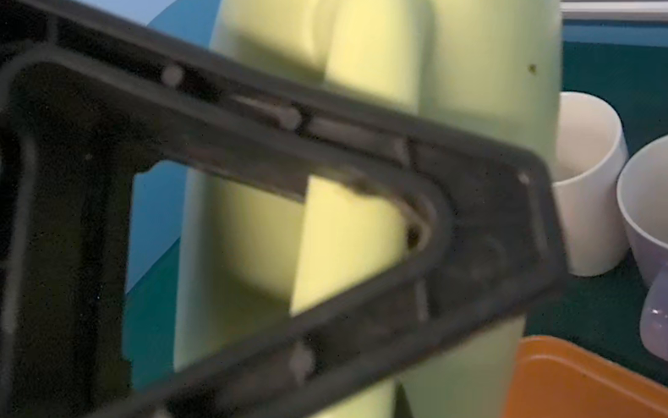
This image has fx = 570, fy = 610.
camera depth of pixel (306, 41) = 0.085 meters
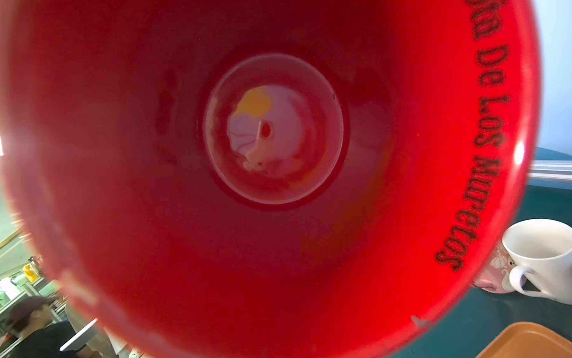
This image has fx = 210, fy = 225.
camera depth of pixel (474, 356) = 0.357 meters
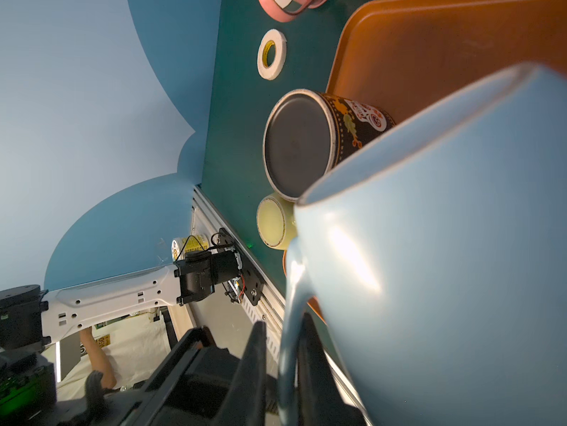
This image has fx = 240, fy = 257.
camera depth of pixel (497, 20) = 0.198 meters
